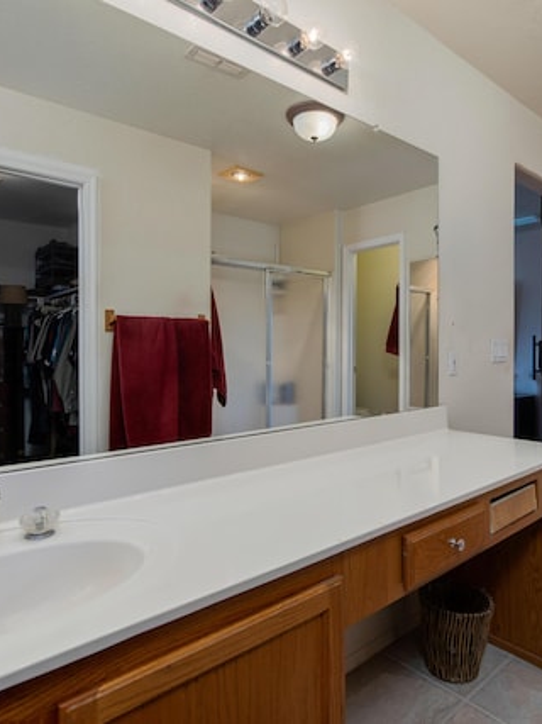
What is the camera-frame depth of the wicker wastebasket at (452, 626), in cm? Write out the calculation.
Edge pixels: (456, 582), (456, 684)
Real size across the view: about 34.3 cm
Size in the image = 684 - 582 = 102 px
Focal length: about 490 px
Distance = focal length * real size / size in the image = 490 * 34.3 / 102 = 164.8 cm
